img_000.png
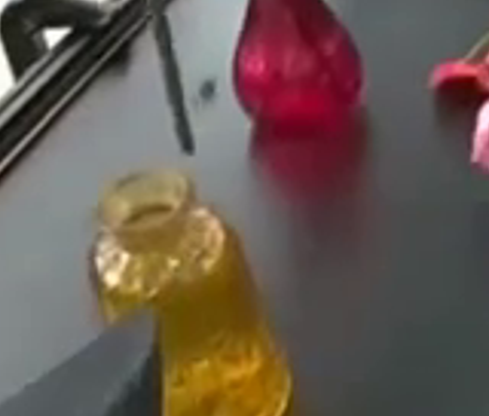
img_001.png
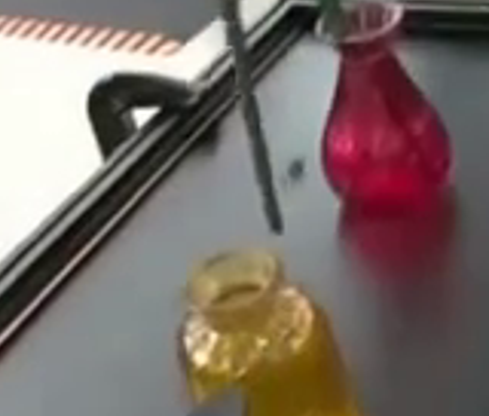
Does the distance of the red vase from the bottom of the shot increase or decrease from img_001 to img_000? increase
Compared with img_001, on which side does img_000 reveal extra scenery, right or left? right
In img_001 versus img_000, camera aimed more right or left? left
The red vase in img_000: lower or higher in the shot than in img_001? higher
